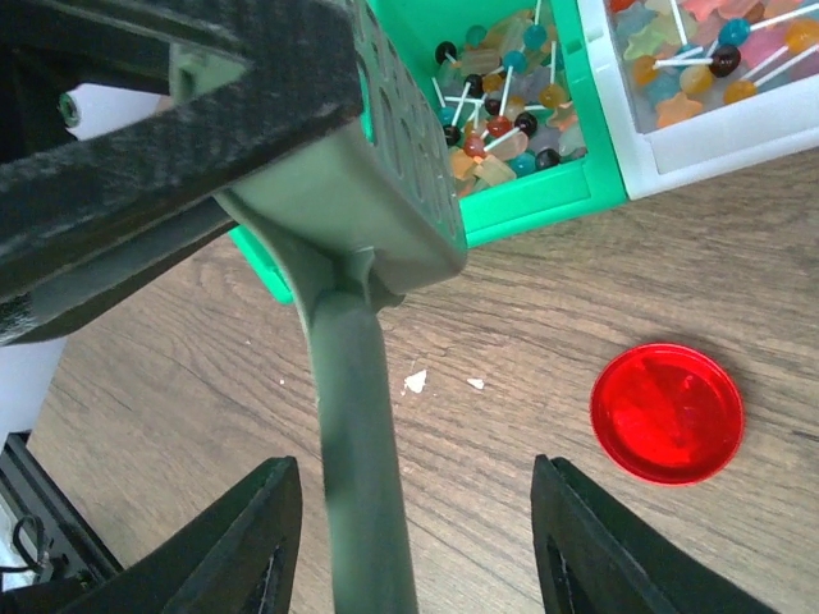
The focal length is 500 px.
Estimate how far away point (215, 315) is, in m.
0.455
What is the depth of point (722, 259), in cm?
24.2
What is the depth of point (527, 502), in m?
0.266
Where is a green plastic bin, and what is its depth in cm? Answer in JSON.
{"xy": [584, 186], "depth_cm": 24.9}
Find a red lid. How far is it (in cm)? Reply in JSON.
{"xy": [667, 406], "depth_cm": 23.9}
